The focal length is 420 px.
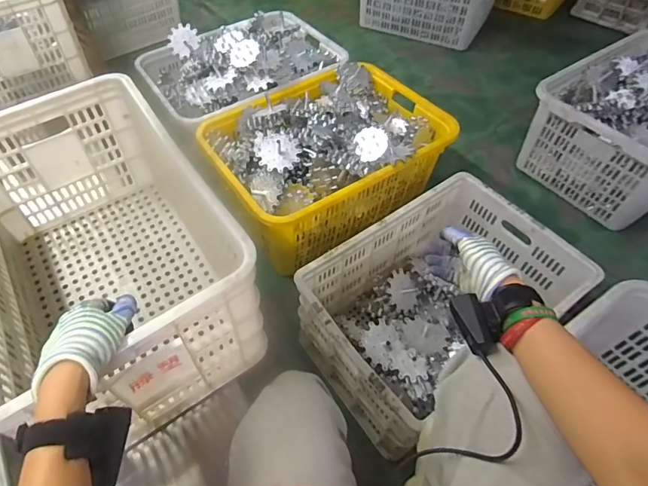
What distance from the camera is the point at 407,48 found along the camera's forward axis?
236.7 cm

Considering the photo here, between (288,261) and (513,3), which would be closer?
(288,261)

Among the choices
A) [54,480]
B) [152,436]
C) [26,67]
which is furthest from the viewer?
[26,67]

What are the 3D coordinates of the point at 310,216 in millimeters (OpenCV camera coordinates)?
(-46, -84, 1291)

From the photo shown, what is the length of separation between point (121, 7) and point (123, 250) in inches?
74.40

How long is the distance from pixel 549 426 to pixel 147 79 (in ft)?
5.35

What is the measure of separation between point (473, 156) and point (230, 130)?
1.04 metres

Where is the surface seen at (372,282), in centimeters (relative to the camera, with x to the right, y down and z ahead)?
(14.8, 12.1, 138.5)

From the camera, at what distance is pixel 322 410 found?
0.62 meters

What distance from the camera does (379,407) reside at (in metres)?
1.06

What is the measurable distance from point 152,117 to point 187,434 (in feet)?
1.68

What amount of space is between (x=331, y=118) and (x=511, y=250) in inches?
26.77

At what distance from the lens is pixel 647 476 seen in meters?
0.38

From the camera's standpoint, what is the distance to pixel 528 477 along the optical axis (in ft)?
1.53

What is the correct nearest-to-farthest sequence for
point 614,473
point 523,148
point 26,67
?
point 614,473
point 26,67
point 523,148

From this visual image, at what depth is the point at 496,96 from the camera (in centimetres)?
197.5

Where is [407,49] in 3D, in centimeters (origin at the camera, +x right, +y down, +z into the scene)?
(45.9, -109.6, 236.9)

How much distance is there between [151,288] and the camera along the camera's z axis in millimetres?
777

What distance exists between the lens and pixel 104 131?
77.8cm

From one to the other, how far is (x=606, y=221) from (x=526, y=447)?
138.2cm

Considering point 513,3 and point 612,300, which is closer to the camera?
point 612,300

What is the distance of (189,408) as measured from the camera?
2.188ft

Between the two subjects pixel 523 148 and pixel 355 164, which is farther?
pixel 523 148
